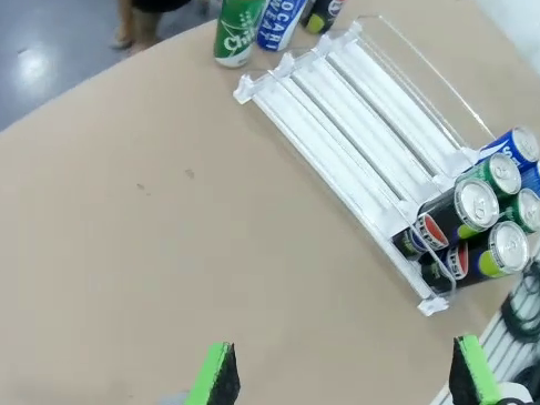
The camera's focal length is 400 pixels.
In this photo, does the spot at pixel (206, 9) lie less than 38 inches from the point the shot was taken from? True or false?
False.
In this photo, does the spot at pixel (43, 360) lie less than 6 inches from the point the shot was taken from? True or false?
False.
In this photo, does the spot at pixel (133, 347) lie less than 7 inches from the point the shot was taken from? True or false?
False.
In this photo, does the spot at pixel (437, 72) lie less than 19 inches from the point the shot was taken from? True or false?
False.
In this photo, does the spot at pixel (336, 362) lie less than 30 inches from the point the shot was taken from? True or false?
True.
